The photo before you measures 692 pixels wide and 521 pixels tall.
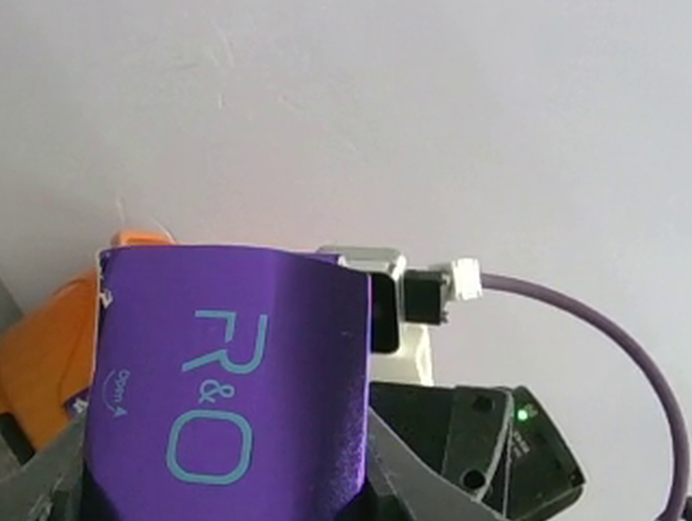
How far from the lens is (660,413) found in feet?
3.02

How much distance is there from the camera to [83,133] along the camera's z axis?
2.904ft

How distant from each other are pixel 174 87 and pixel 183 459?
82.6cm

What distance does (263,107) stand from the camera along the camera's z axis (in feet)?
2.93

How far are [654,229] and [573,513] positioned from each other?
12.06 inches

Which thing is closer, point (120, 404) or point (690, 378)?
point (120, 404)

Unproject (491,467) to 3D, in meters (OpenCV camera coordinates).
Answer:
(0.054, 0.078, 0.322)

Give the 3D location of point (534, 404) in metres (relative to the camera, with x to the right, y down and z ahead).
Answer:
(0.088, 0.069, 0.414)

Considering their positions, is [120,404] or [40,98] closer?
[120,404]

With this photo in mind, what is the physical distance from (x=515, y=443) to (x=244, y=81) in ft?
1.92

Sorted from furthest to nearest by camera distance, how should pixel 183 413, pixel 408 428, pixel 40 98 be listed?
pixel 40 98
pixel 408 428
pixel 183 413

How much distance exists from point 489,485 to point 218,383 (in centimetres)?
23.6

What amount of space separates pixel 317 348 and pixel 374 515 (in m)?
0.03

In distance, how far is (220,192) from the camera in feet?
2.94

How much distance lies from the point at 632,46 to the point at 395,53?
23.2cm

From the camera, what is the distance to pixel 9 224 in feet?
2.90

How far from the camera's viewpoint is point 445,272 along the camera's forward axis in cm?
38.1

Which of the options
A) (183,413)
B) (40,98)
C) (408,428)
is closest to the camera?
(183,413)

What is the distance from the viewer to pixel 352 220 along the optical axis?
0.90 meters

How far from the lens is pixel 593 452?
0.92 meters

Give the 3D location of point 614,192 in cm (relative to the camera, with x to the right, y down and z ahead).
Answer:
(26.9, -6.8, 90.6)

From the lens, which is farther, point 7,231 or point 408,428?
point 7,231

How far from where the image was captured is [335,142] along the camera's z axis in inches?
35.26
